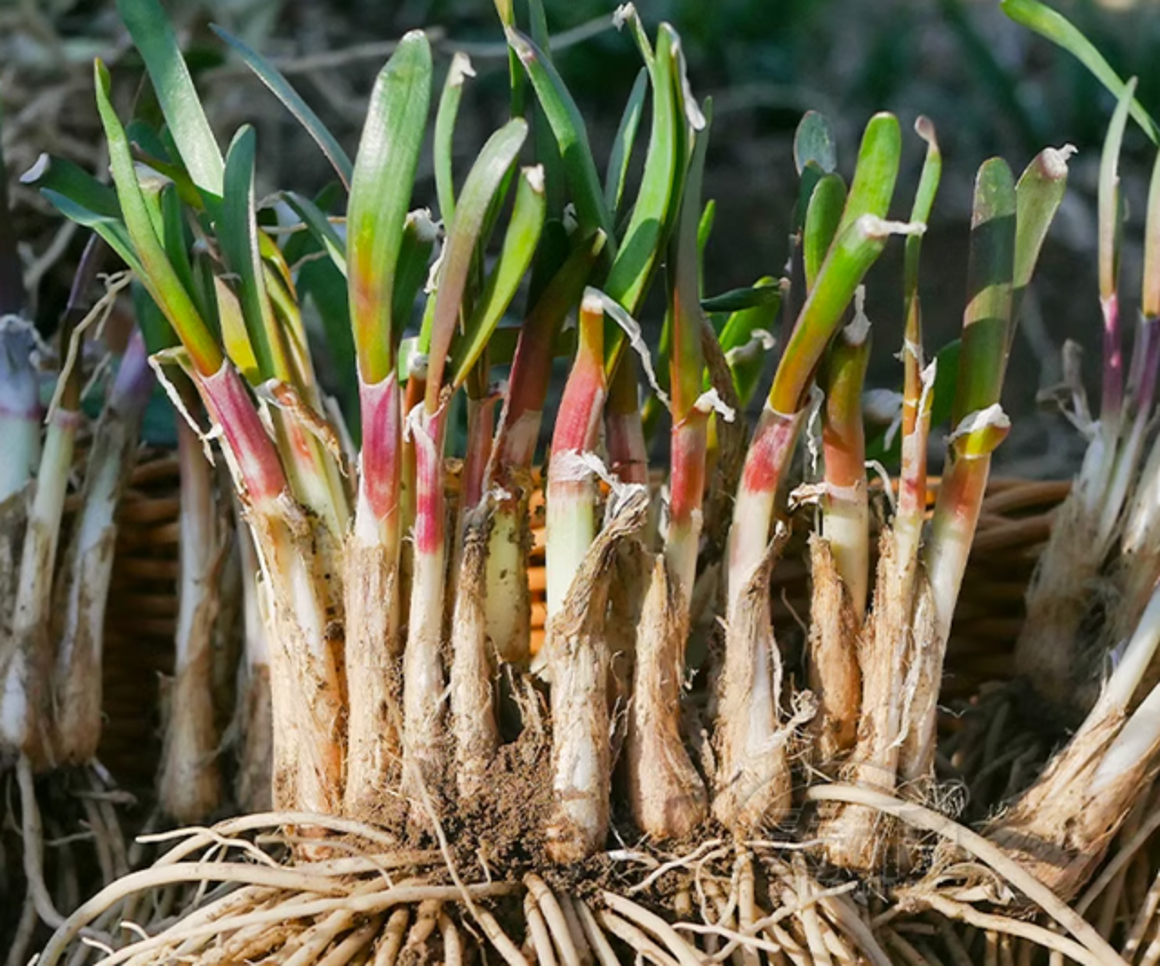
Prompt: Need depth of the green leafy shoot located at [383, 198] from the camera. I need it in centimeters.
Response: 38.0

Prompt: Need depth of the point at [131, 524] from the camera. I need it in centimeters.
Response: 50.3

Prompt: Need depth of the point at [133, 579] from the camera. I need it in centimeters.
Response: 51.1

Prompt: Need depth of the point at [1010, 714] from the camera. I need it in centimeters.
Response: 47.9

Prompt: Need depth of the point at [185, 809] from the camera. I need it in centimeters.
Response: 47.4

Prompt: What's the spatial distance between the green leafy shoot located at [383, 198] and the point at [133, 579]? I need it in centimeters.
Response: 17.5

